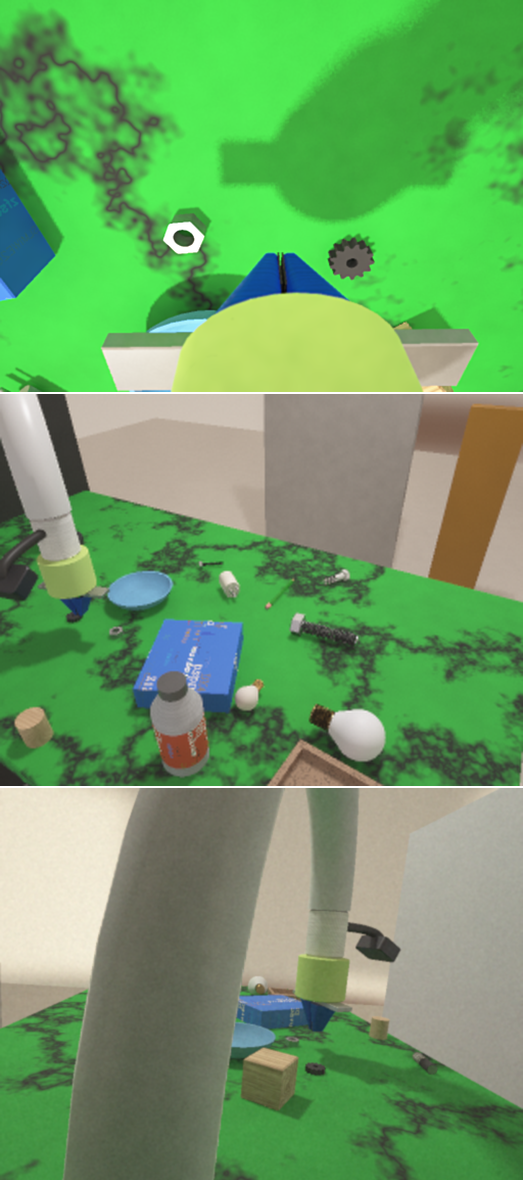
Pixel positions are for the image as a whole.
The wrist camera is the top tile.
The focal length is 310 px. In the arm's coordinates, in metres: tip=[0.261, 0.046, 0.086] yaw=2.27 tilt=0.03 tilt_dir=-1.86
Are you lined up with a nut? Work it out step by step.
Nut: pixel (184, 241)
Going straight down, the gripper lands at: (276, 218)
Gap right in the picture ≈ -0.053 m
Gap up in the picture ≈ -0.012 m
Picture right, in the arm's axes = (cos(yaw), sin(yaw)) = (cos(2.27), sin(2.27)) = (-0.644, 0.765)
Picture up, in the arm's axes = (-sin(yaw), cos(yaw)) = (-0.765, -0.644)
Move = gap right * picture right + gap up * picture up = -0.053 * (-0.644, 0.765) + (-0.012) * (-0.765, -0.644) = (0.043, -0.033) m
Target = tip + move = (0.261, 0.046) + (0.043, -0.033) = (0.304, 0.013) m
Distance to move = sqrt(0.043^2 + (-0.033)^2) = 0.054 m
Lined up (within 0.02 m)? 0.054 >= 0.02, so no
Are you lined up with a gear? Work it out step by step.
Gear: pixel (352, 264)
Going straight down, the gripper lands at: (276, 218)
Gap right in the picture ≈ 0.046 m
Gap up in the picture ≈ -0.028 m
Picture right, in the arm's axes = (cos(yaw), sin(yaw)) = (cos(2.27), sin(2.27)) = (-0.644, 0.765)
Picture up, in the arm's axes = (-sin(yaw), cos(yaw)) = (-0.765, -0.644)
Move = gap right * picture right + gap up * picture up = 0.046 * (-0.644, 0.765) + (-0.028) * (-0.765, -0.644) = (-0.008, 0.053) m
Target = tip + move = (0.261, 0.046) + (-0.008, 0.053) = (0.253, 0.099) m
Distance to move = sqrt((-0.008)^2 + 0.053^2) = 0.054 m
Lined up (within 0.02 m)? 0.054 >= 0.02, so no
